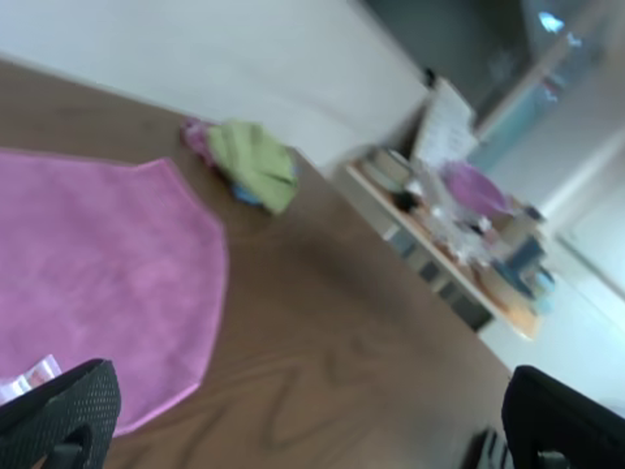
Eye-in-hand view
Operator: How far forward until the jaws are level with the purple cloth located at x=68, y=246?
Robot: 25.2cm.
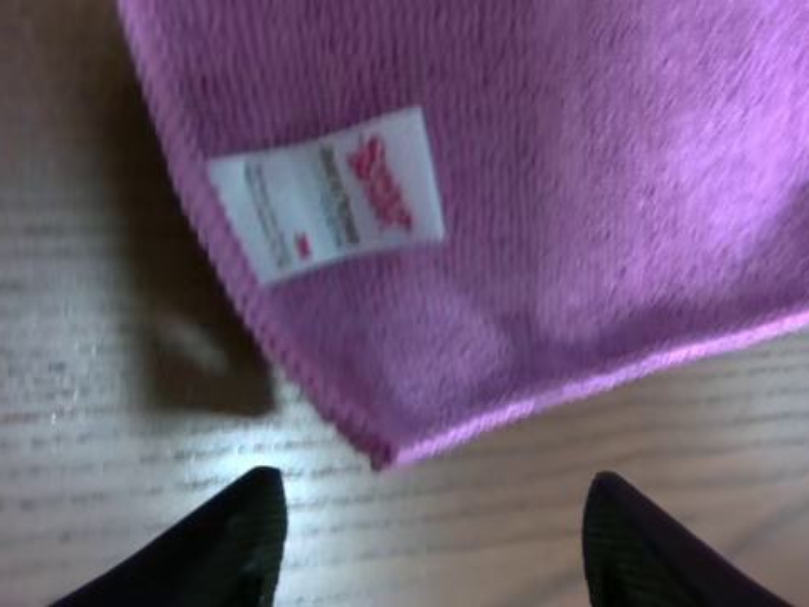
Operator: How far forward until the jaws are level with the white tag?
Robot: 2.2cm.
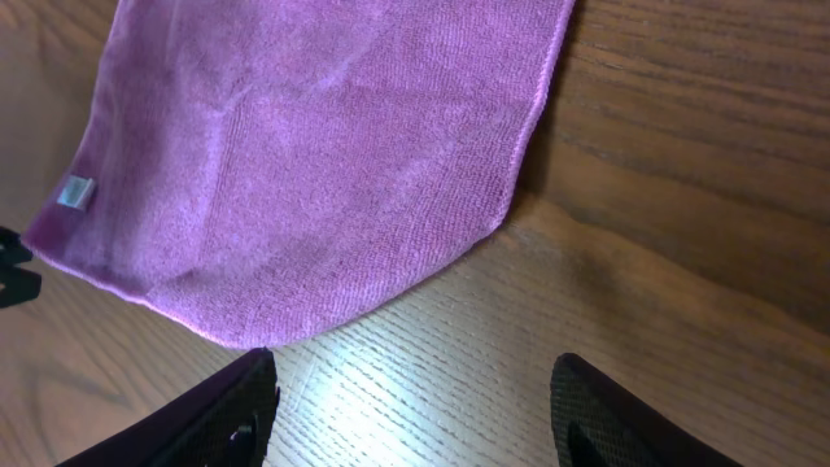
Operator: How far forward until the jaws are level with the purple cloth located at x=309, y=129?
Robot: 14.8cm.
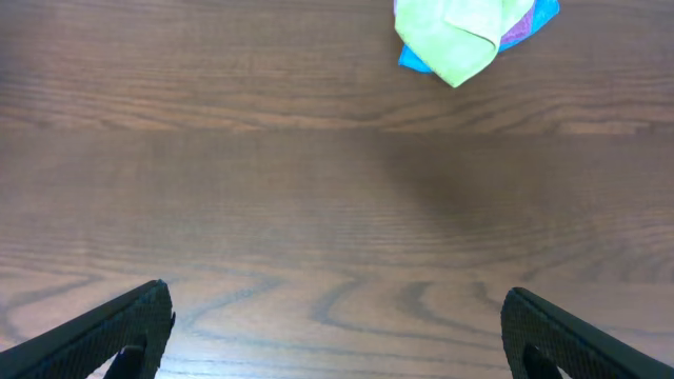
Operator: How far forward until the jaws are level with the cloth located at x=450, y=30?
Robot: 39.5cm.
